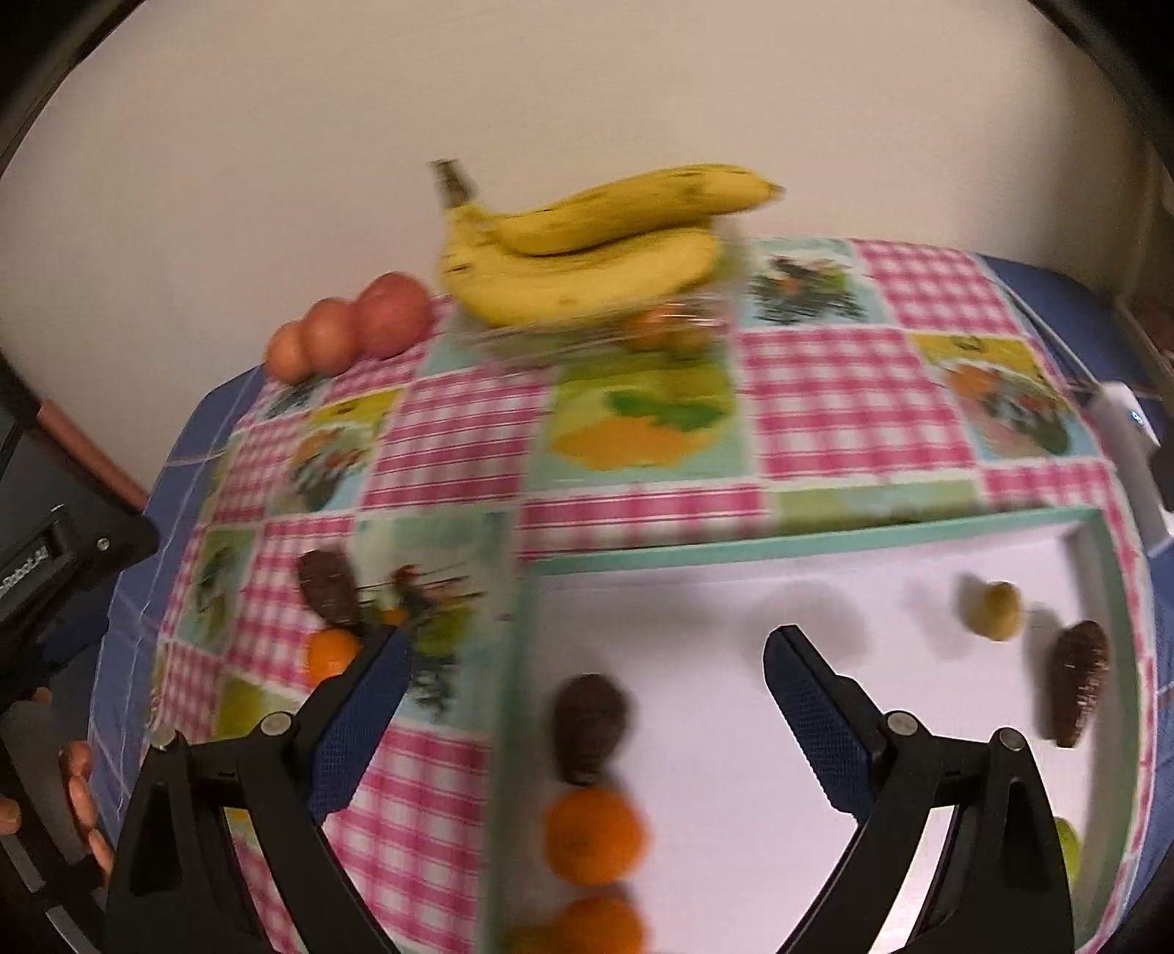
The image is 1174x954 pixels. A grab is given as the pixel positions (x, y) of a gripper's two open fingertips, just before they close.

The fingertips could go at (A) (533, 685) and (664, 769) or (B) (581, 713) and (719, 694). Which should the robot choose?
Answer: A

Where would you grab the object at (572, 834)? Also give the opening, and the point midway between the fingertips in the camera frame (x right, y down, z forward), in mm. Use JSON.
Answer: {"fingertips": [[536, 799], [674, 796]], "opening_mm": 55, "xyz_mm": [7, 114, 147]}

